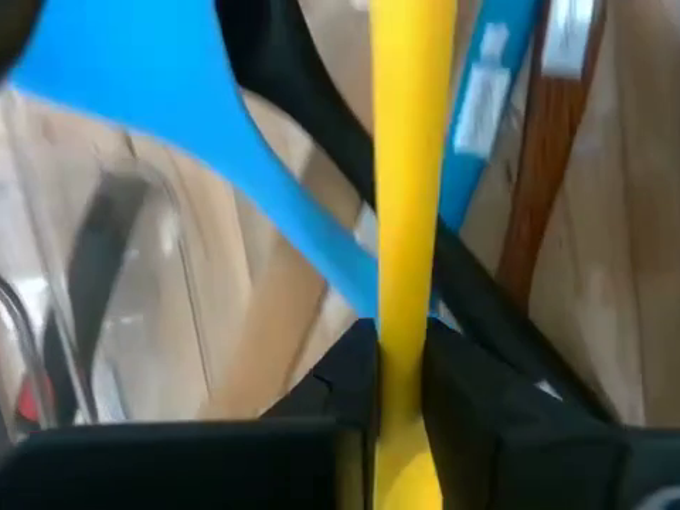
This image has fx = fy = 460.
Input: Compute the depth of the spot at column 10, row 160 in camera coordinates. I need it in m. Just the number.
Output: 0.244
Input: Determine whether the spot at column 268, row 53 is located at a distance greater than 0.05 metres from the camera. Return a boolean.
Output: True
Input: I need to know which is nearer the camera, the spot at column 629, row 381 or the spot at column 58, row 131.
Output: spot at column 629, row 381
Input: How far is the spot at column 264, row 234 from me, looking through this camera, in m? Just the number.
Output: 0.197
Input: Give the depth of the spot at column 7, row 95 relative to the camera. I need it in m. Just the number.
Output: 0.237
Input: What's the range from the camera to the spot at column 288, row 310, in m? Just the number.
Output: 0.197
